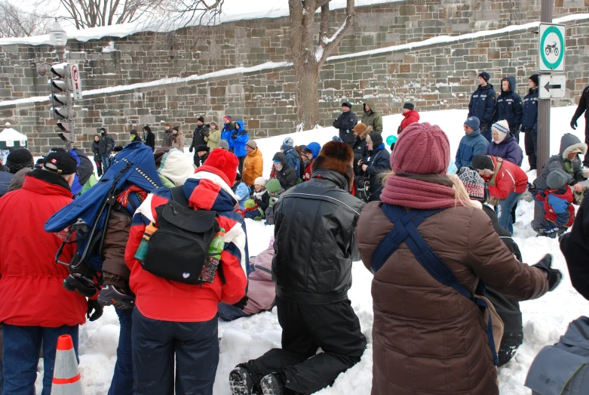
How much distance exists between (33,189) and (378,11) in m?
18.1

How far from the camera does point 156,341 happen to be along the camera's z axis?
2980 mm

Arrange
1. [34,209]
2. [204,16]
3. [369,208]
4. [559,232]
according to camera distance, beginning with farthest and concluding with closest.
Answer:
[204,16] > [559,232] > [34,209] > [369,208]

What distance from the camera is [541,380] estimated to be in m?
1.96

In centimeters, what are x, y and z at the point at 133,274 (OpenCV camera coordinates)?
(-89, 43, 303)

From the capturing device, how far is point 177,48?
65.2 feet

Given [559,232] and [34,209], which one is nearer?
[34,209]

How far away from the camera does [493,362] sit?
2.55 metres

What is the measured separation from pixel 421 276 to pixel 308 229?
1179 millimetres

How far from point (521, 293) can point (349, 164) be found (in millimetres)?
1692

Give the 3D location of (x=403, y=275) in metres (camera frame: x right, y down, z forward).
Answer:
(0.49, 0.35, 2.44)

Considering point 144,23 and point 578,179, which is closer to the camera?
point 578,179

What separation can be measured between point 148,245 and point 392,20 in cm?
1868

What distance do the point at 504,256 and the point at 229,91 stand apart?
18243mm

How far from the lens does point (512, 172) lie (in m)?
6.83

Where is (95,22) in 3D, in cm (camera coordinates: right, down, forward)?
(-1216, -1069, 3338)

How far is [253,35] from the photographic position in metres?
19.7

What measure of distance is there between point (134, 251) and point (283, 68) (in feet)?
57.2

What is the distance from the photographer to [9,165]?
5.35m

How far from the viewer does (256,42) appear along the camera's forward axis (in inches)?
776

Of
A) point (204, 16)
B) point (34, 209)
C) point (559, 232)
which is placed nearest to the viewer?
point (34, 209)

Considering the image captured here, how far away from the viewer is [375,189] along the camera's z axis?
8.60 meters

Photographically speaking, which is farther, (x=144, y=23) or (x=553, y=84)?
(x=144, y=23)
